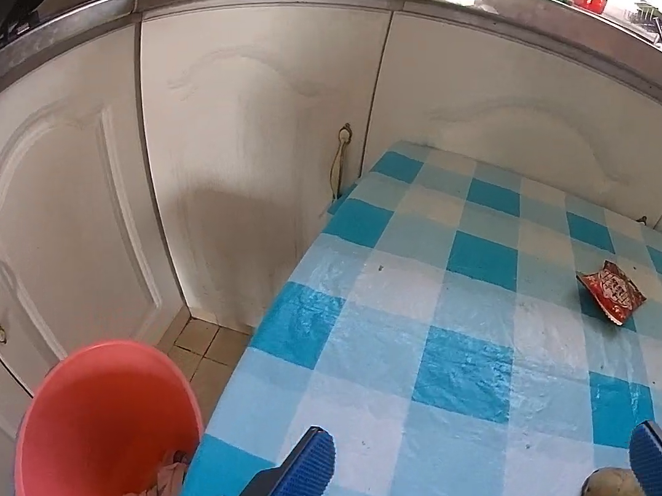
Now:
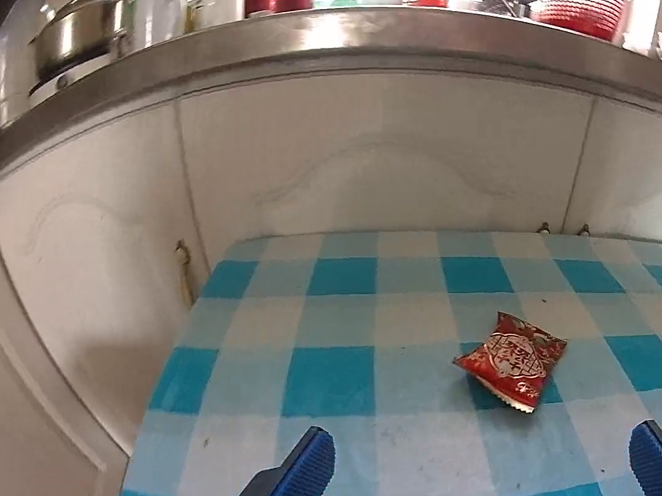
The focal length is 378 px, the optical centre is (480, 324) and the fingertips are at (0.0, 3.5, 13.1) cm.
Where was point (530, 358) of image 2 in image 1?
[624, 294]
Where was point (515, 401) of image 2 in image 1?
[610, 314]
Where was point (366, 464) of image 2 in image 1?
[507, 318]
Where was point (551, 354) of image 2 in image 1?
[636, 300]
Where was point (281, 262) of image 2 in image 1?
[442, 169]
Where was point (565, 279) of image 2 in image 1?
[651, 261]
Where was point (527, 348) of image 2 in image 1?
[623, 287]
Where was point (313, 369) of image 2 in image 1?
[472, 248]
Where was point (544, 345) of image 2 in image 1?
[633, 292]
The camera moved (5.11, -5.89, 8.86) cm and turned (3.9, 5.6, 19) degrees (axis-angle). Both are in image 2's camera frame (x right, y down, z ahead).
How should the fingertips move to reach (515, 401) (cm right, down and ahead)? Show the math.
Same point in image 1: (610, 314)
Lens distortion: small
With the camera's turn undone = (610, 314) rotated by (-3.9, -5.6, -19) degrees = (564, 305)
Disparity in y = 305 − 401 = -96 px
Pixels from centre = 305 − 324 = -19 px
Depth = (focal length × move down − pixels from centre × move ahead) / disparity = (378 × (-5.89) − (-19) × 8.86) / (-96) = (-2226.42 − (-168.34)) / (-96) = -2058.08 / (-96) = 21.4 cm
Right of the camera = (x − centre x) × depth / focal length = (515 − 480) × 21.4 / 378 = 2.0 cm
Down from the camera = (y − centre y) × depth / focal length = (401 − 324) × 21.4 / 378 = 4.4 cm
From the fingertips = (right, down, depth) − fingertips = (2.0, 4.4, 21.4) − (0.0, 3.5, 13.1) = (2.0, 0.9, 8.3) cm
Between the fingers? no
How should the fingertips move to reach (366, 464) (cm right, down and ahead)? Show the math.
Same point in image 1: (507, 318)
Lens distortion: too large to triangulate
Depth ≈ 17.5 cm
Right of the camera ≈ -5.8 cm
Down from the camera ≈ 7.1 cm
From the fingertips = (right, down, depth) − fingertips = (-5.8, 7.1, 17.5) − (0.0, 3.5, 13.1) = (-5.8, 3.6, 4.4) cm
Between the fingers? no
